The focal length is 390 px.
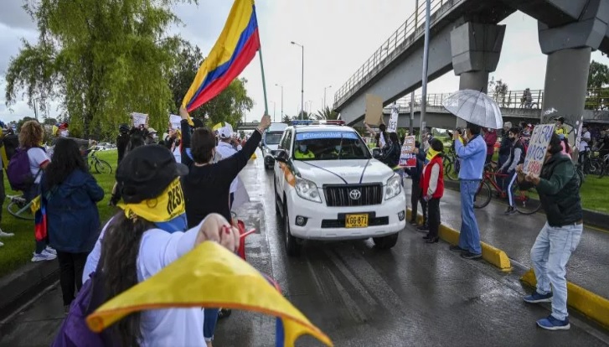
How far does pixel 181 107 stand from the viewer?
4387 mm

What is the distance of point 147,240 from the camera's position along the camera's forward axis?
5.01 ft

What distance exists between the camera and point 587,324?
3973 millimetres

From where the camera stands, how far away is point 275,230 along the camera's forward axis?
25.4ft

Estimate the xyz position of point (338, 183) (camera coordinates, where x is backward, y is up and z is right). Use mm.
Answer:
(-5637, -153, 489)

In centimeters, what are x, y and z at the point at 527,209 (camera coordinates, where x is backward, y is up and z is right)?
(-948, -87, 547)

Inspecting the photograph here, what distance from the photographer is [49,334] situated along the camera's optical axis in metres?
3.89

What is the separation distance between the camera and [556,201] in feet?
12.7

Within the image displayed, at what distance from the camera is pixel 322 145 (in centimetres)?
729

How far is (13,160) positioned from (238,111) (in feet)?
130

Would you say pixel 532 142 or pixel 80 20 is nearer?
pixel 532 142

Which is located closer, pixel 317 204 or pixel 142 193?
pixel 142 193

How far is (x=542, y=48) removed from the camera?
13438 mm

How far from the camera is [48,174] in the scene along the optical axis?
3.81 metres

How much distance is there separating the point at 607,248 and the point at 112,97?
527 inches

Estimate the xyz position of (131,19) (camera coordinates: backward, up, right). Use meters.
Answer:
(-13.15, 5.24, -5.88)

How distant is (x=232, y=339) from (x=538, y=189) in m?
3.32

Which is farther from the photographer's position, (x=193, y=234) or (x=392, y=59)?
(x=392, y=59)

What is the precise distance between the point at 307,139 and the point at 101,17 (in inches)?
356

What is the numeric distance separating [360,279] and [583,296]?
2495 mm

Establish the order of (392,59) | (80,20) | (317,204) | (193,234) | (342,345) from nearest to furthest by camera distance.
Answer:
(193,234) → (342,345) → (317,204) → (80,20) → (392,59)

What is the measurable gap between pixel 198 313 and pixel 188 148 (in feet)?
11.2

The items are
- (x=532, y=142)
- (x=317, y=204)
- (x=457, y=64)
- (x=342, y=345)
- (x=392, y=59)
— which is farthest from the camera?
(x=392, y=59)
